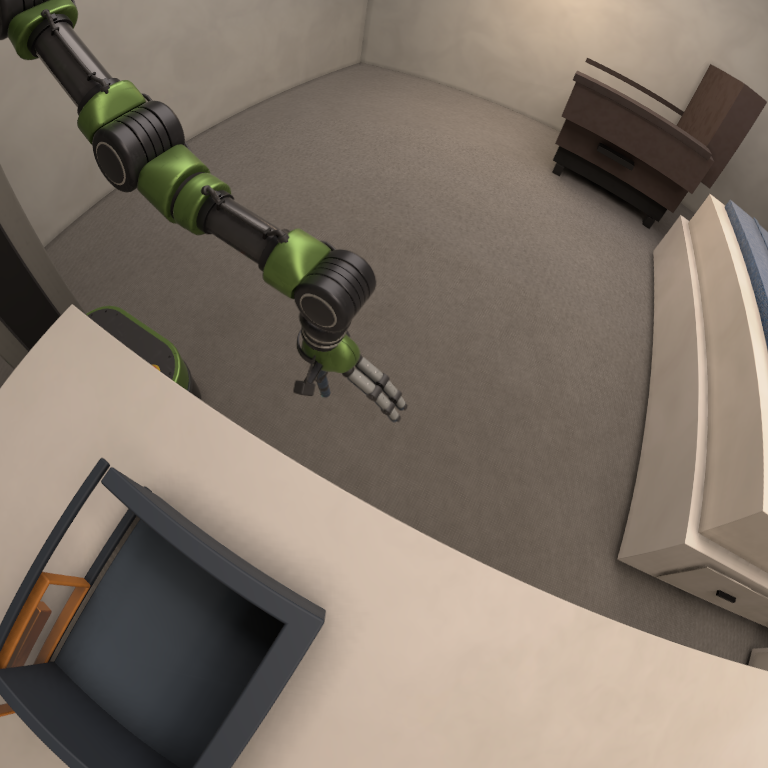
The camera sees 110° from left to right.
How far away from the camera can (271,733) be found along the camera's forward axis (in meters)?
0.229

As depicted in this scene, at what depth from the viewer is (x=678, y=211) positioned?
2.458 m

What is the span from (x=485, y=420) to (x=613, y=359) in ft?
2.367

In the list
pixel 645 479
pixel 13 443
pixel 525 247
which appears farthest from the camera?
pixel 525 247

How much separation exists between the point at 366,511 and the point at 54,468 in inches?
12.72

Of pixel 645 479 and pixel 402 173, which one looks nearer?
pixel 645 479

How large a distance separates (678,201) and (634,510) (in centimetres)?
201.8

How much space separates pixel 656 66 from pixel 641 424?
279.1 cm

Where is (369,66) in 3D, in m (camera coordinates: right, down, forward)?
(-0.137, -2.992, 2.929)

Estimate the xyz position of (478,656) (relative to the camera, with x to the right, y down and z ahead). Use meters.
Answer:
(0.082, 0.236, 0.283)

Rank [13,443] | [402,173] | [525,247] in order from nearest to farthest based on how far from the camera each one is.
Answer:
[13,443] < [525,247] < [402,173]

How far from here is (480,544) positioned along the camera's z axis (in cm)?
110.0

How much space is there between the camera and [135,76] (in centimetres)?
133.9

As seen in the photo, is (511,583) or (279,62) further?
(279,62)

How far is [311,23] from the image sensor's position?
2.123m

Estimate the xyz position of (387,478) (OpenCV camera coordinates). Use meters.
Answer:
(0.010, 0.282, 1.166)

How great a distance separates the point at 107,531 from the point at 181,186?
390mm

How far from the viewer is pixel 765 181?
1.891 m

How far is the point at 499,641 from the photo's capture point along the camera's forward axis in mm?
291

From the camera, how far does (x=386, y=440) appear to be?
122.4 centimetres

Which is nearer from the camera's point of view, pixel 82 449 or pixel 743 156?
pixel 82 449

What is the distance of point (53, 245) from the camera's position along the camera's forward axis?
1454 millimetres

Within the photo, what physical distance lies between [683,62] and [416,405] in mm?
3273
